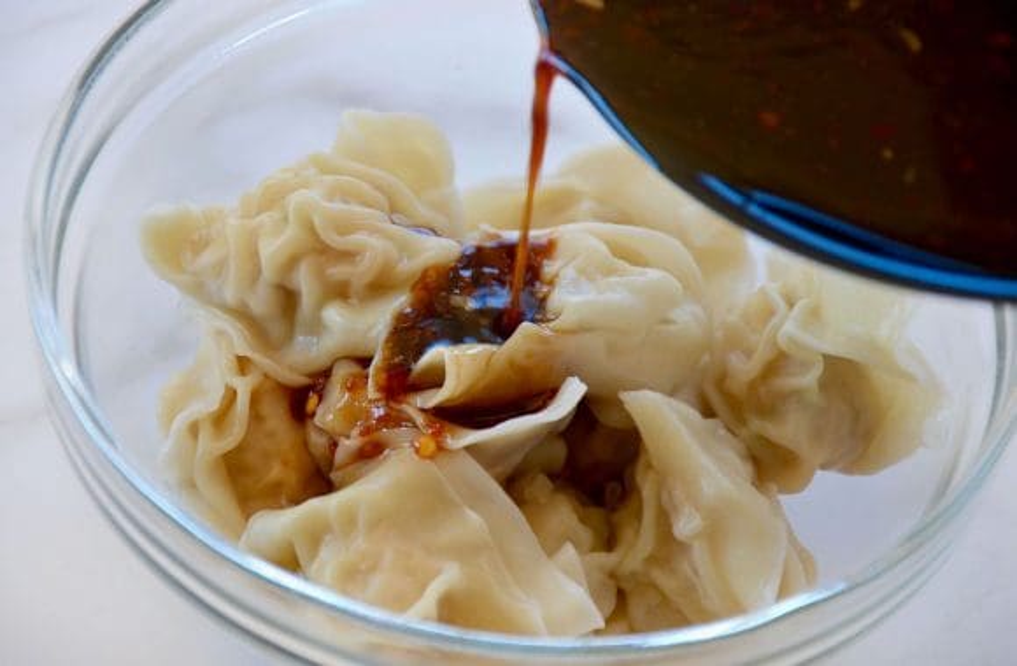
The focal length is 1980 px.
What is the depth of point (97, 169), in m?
0.396
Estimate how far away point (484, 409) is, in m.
0.364
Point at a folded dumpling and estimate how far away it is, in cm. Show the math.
Position in the image: (430, 547)
Edges: (255, 516), (602, 617)
Span in the image = sqrt((602 - 255)^2 + (617 - 516)^2) = 361 px
Real span ≈ 6.2 cm
Depth = focal length * real span / span in the image = 1980 * 6.2 / 361 = 34.0 cm
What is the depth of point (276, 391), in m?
0.369
